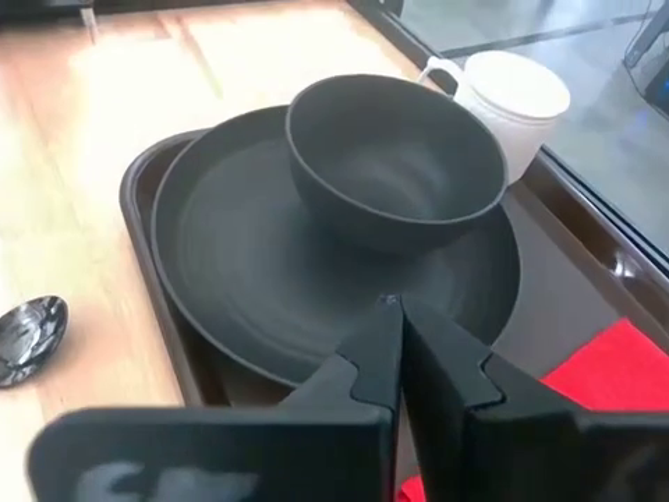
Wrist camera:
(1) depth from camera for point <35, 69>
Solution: 16 inches
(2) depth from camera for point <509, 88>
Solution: 14 inches
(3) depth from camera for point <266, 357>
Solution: 10 inches
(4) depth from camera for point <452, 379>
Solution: 3 inches
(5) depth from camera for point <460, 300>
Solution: 12 inches
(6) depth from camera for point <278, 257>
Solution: 13 inches
